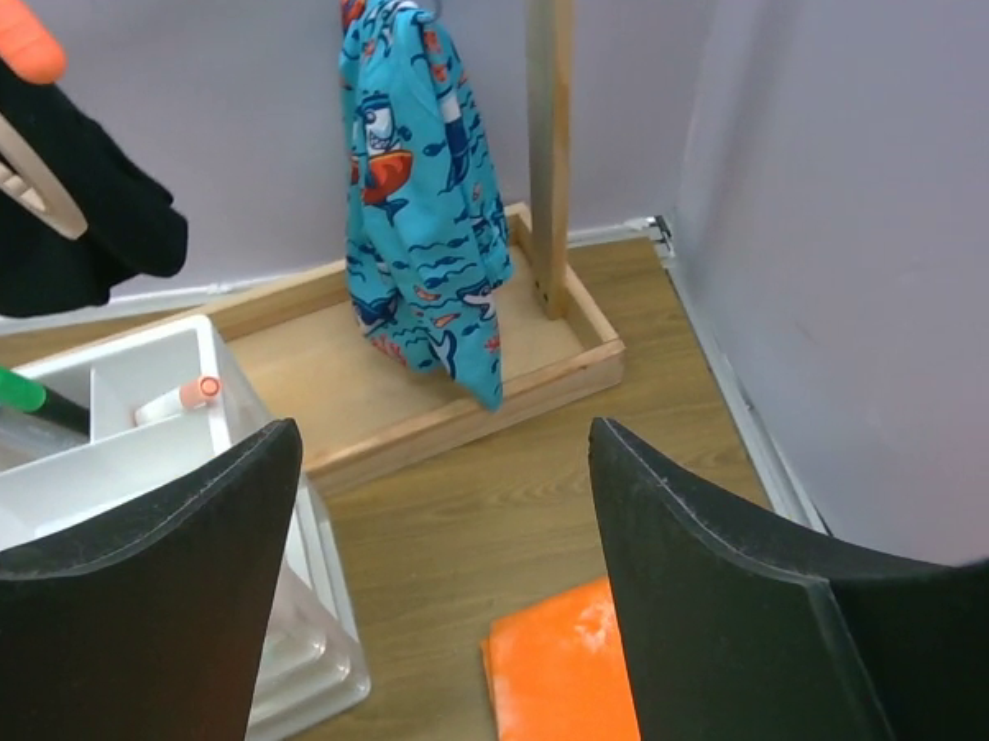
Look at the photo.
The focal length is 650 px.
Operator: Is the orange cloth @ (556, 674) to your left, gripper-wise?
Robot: No.
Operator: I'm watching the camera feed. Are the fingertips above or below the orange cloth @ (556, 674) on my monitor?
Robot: In the frame, the fingertips are above the orange cloth @ (556, 674).
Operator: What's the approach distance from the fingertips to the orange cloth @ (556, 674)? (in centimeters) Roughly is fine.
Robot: Around 3 cm forward.
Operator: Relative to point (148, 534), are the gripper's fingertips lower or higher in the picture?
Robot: In the picture, the gripper's fingertips appear higher than point (148, 534).
